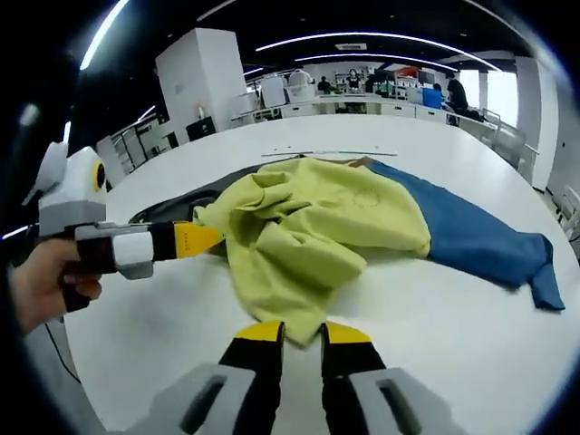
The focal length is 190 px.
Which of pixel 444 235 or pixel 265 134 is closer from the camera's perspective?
pixel 444 235

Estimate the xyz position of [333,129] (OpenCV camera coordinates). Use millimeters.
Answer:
(111, -323, 523)

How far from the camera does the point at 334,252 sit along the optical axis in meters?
0.12

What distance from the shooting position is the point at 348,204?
203 mm

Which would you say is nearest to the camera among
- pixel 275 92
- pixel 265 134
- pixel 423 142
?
pixel 423 142

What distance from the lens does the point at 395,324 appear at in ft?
0.36

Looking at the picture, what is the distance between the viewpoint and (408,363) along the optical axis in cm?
8.6

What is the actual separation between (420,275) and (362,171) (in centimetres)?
14.4

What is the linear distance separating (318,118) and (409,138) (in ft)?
1.49

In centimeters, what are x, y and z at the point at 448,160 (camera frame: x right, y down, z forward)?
(30.9, -15.0, 28.4)

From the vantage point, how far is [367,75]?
3.80 meters

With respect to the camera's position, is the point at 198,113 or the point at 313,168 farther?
the point at 198,113

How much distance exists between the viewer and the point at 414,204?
0.18 metres

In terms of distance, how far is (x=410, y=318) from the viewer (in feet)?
0.36

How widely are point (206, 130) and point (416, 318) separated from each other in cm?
279.1

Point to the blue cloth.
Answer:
(481, 240)

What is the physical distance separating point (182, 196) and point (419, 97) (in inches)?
109.40

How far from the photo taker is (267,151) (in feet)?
1.42
